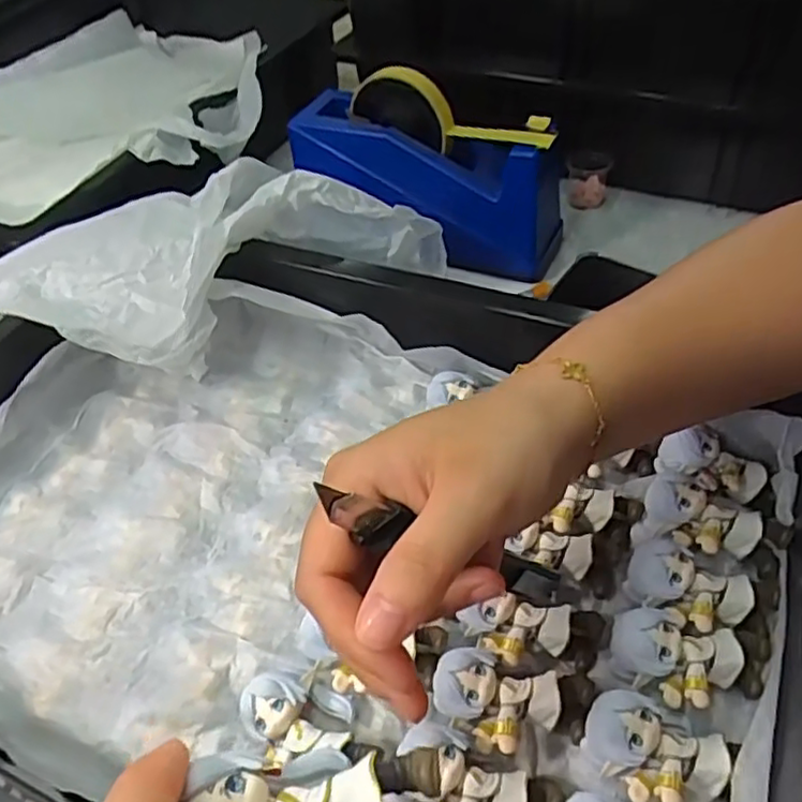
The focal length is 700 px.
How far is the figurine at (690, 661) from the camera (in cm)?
28.9
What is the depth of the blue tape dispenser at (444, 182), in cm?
52.9
